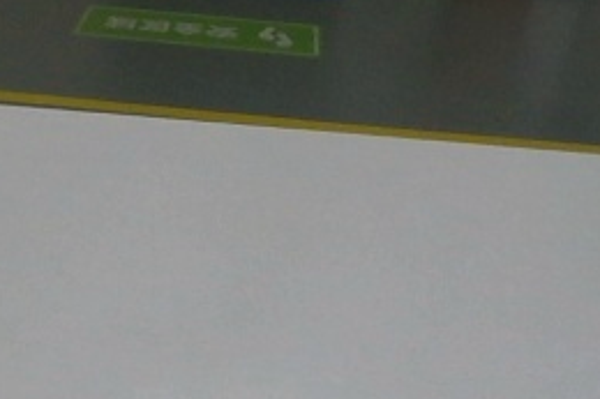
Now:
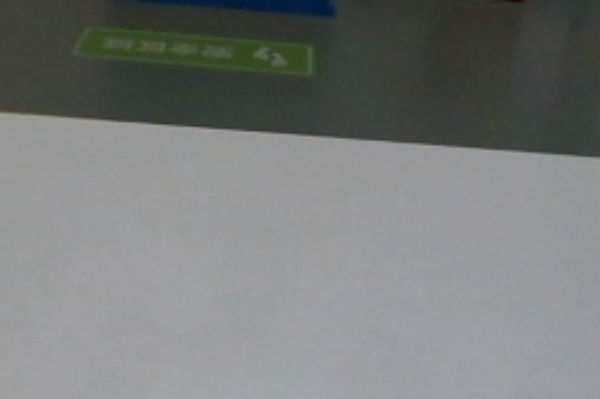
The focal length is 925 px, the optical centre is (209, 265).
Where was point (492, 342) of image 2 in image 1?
[513, 362]
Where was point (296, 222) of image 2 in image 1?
[304, 227]
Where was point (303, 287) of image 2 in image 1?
[312, 299]
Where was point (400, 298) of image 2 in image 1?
[414, 312]
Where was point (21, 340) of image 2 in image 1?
[12, 357]
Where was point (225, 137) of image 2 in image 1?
[229, 132]
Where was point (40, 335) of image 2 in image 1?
[32, 352]
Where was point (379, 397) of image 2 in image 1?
out of view
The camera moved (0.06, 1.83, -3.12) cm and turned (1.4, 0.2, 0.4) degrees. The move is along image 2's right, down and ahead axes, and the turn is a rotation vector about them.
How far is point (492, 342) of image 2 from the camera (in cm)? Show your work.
In image 1: (513, 362)
Lens distortion: small
With the camera's turn undone = (513, 362) rotated by (-1.4, -0.2, -0.4) degrees = (511, 383)
Disparity in y = 383 - 342 = 41 px
Pixels from centre = 383 - 265 = 118 px
Depth = (focal length * move down - pixels from centre * move ahead) / disparity = (925 * 1.83 - 118 * (-3.12)) / 41 = (1692.75 - (-368.16)) / 41 = 2060.91 / 41 = 50.3 cm
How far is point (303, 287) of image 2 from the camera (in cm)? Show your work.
In image 1: (312, 299)
Lens distortion: small
With the camera's turn undone = (312, 299) rotated by (-1.4, -0.2, -0.4) degrees = (309, 321)
Disparity in y = 321 - 287 = 34 px
Pixels from centre = 321 - 265 = 56 px
Depth = (focal length * move down - pixels from centre * move ahead) / disparity = (925 * 1.83 - 56 * (-3.12)) / 34 = (1692.75 - (-174.72)) / 34 = 1867.47 / 34 = 54.9 cm
